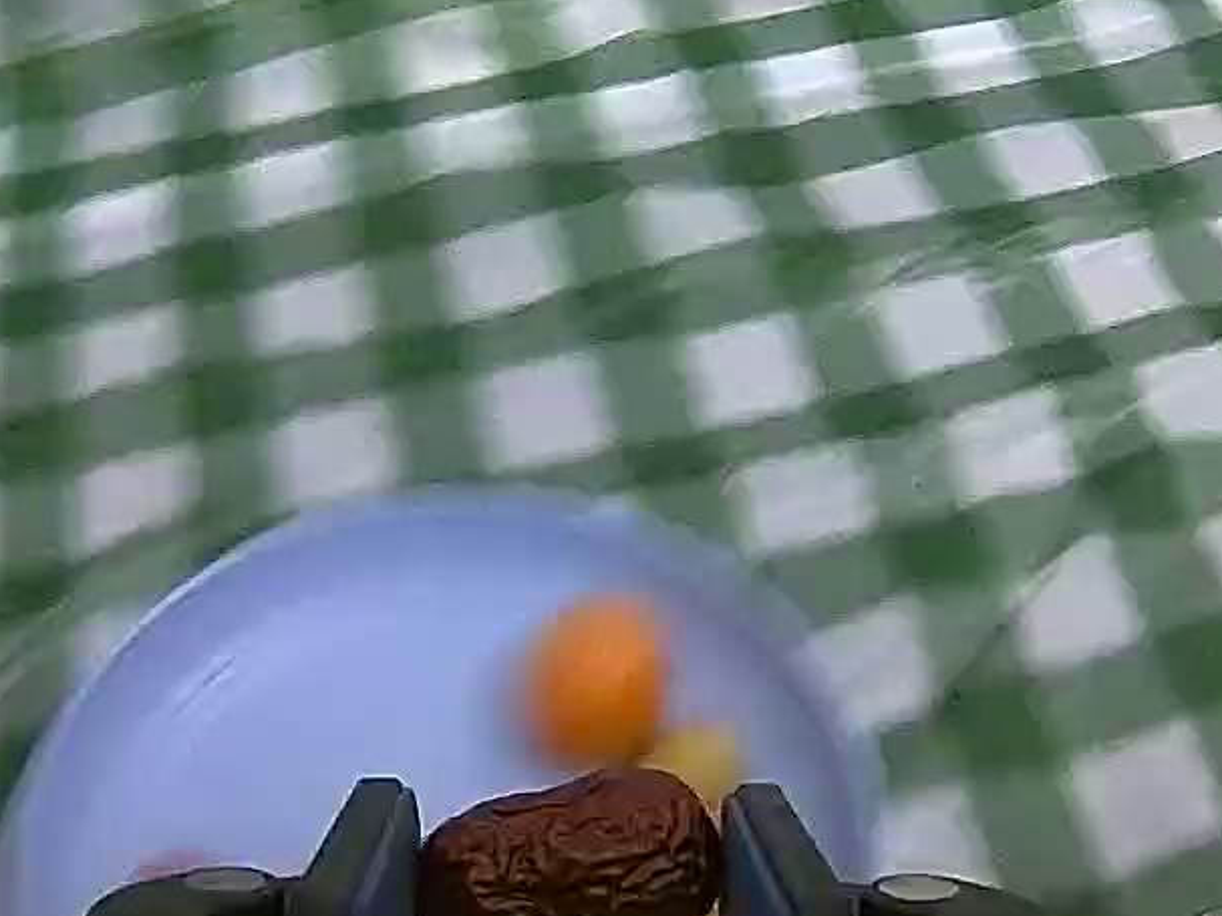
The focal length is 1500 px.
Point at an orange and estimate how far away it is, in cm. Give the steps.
Position in the image: (594, 687)
Endpoints: (524, 682), (665, 682)
Apparent size = 665 - 524 = 141 px
Real size ≈ 3.3 cm
Distance from the camera = focal length · real size / apparent size = 1500 · 3.3 / 141 = 35.1 cm
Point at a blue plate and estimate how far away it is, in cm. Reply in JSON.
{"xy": [359, 641], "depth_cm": 38.1}
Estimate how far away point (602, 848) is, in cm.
14.0
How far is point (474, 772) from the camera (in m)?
0.36
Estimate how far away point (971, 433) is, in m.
0.42
